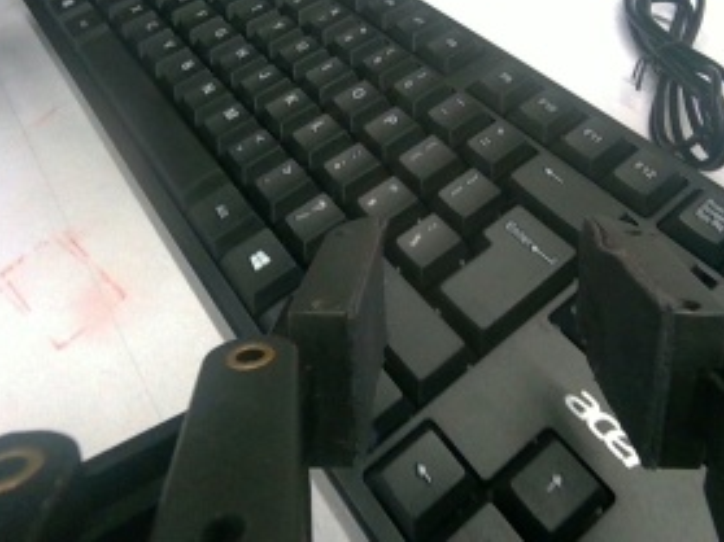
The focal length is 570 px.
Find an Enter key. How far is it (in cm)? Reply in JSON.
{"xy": [512, 278], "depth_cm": 14.3}
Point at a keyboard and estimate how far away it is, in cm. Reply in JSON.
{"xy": [304, 107], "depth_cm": 19.0}
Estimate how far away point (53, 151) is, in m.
0.219
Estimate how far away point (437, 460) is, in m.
0.120
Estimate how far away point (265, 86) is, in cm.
19.9
